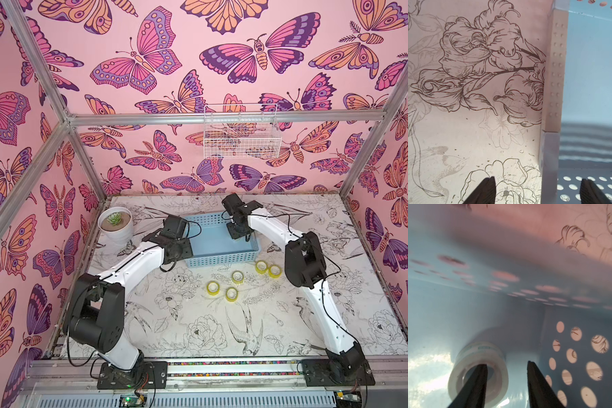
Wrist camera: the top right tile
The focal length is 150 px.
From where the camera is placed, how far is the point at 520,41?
180 mm

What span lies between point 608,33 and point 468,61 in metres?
0.181

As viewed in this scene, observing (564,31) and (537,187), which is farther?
(537,187)

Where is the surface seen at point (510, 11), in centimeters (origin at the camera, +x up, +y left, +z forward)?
(10.2, -0.3, 18.1)

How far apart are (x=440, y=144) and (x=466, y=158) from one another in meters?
0.030

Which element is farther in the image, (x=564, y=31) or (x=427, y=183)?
(x=427, y=183)

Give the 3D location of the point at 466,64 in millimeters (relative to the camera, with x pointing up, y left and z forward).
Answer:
(39, 47, 181)

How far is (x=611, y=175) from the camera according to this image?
0.157 metres

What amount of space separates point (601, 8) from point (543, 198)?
20.1 centimetres

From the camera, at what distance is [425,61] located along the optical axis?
18.1cm

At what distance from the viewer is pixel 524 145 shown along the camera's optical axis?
0.178m

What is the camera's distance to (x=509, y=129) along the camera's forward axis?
0.585ft

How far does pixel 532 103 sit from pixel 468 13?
120mm

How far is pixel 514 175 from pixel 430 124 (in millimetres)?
107

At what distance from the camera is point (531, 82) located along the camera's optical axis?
0.588 ft

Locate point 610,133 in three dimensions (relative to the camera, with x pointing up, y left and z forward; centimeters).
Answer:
(-3.9, -13.3, 17.4)

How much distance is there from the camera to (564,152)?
175mm

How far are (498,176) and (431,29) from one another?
171 mm

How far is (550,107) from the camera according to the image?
0.317 feet

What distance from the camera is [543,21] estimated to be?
0.180 metres

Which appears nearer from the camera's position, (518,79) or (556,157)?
(556,157)
